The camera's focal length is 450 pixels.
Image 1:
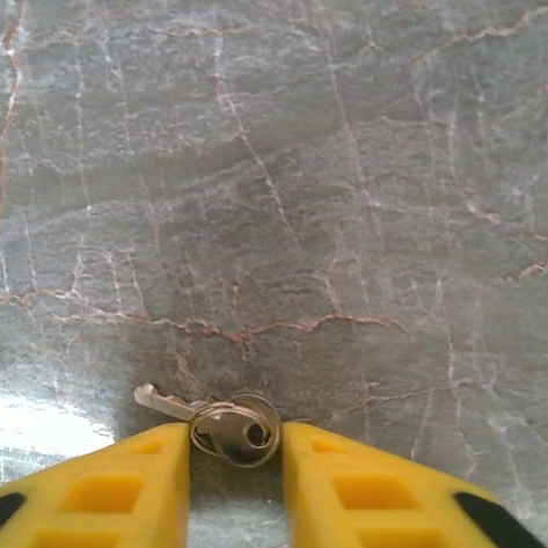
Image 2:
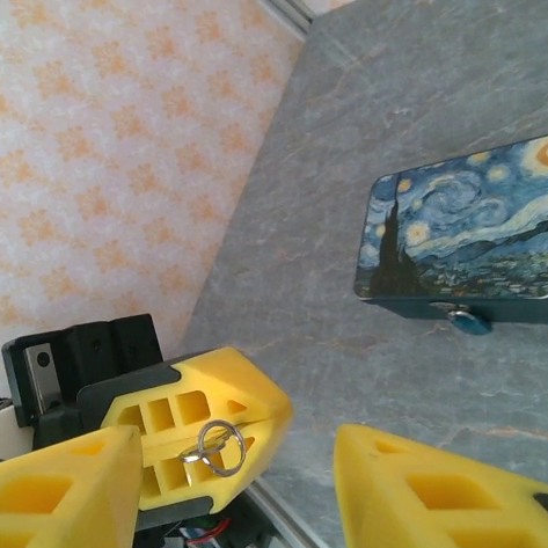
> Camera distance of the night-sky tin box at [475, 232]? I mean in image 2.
approximately 35.4 centimeters
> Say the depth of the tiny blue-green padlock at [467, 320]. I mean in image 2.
approximately 38.3 centimeters
